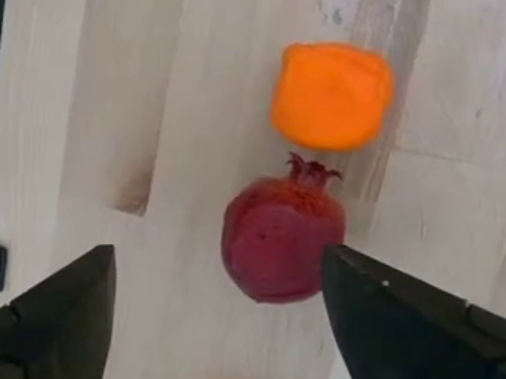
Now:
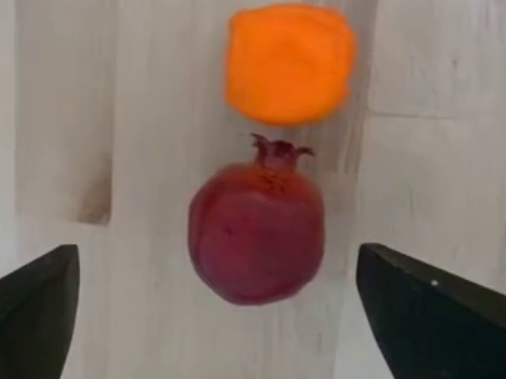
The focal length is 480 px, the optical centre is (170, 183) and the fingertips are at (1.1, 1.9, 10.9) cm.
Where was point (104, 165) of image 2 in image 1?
[147, 161]
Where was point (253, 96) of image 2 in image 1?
[296, 121]
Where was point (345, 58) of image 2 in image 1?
[382, 99]
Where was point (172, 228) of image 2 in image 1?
[203, 226]
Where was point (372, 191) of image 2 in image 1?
[388, 216]
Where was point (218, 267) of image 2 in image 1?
[247, 267]
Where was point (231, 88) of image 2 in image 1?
[277, 110]
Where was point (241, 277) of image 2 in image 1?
[266, 279]
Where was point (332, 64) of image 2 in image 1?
[370, 103]
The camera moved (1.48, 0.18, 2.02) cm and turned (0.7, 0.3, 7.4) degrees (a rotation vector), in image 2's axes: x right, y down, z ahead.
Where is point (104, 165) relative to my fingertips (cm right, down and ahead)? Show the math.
Match in image 1: (147, 161)
Lens distortion: small
Corrected for the turn = (147, 161) rotated by (-0.7, -0.3, -7.4) degrees = (142, 170)
Parallax in x = 142 - 104 = 38 px
Pixels from centre = 142 - 170 = -28 px
Depth = (focal length * move right - pixels from centre * move ahead) / parallax = (480 * 1.48 - (-28) * 2.02) / 38 = (710.4 - (-56.56)) / 38 = 766.96 / 38 = 20.2 cm
Right of the camera = (x - centre x) * depth / focal length = (104 - 170) * 20.2 / 480 = -2.8 cm
Down from the camera = (y - centre y) * depth / focal length = (165 - 183) * 20.2 / 480 = -0.8 cm
From the fingertips = (right, down, depth) - fingertips = (-2.8, -0.8, 20.2) - (1.1, 1.9, 10.9) = (-3.9, -2.7, 9.3) cm
Would closing now pinch that exact spot? no
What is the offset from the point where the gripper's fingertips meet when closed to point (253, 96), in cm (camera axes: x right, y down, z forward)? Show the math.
Match in image 1: (296, 121)
Lens distortion: small
Corrected for the turn = (296, 121) rotated by (-0.7, -0.3, -7.4) degrees = (284, 112)
Parallax in x = 284 - 253 = 31 px
Pixels from centre = 284 - 170 = 114 px
Depth = (focal length * move right - pixels from centre * move ahead) / parallax = (480 * 1.48 - 114 * 2.02) / 31 = (710.4 - 230.28) / 31 = 480.12 / 31 = 15.5 cm
Right of the camera = (x - centre x) * depth / focal length = (253 - 170) * 15.5 / 480 = 2.7 cm
Down from the camera = (y - centre y) * depth / focal length = (96 - 183) * 15.5 / 480 = -2.8 cm
From the fingertips = (right, down, depth) - fingertips = (2.7, -2.8, 15.5) - (1.1, 1.9, 10.9) = (1.6, -4.7, 4.6) cm
Would closing now pinch that exact spot? no
